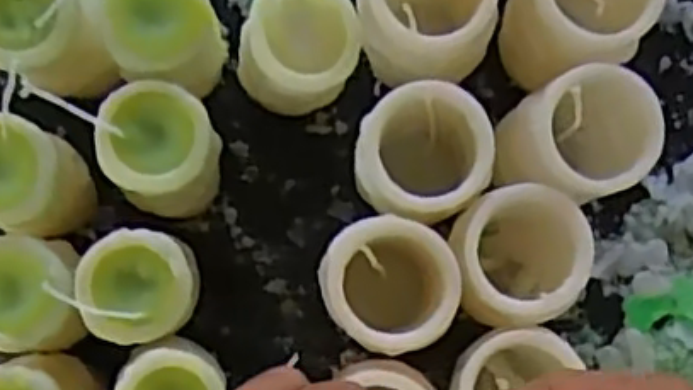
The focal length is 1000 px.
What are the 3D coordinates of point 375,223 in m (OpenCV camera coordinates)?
(0.014, 0.014, 0.464)

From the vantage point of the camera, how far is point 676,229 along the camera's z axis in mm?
562

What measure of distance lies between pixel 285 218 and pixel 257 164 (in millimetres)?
35

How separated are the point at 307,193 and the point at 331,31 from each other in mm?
123

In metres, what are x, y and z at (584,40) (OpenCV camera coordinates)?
(0.112, -0.072, 0.475)

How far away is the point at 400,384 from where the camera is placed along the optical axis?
1.497 feet

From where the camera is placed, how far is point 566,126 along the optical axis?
460mm

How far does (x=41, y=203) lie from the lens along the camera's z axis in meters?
0.47

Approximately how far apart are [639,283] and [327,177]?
186 millimetres

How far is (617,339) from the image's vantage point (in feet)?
1.81

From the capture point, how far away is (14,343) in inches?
18.03

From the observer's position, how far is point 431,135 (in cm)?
46.6

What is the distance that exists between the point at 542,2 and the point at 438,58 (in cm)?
5.5

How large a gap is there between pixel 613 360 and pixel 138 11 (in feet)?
1.02

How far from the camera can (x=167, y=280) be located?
46.2 centimetres

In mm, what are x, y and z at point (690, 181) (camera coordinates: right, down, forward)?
(195, -8, 564)

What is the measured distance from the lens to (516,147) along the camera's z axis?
1.595 feet
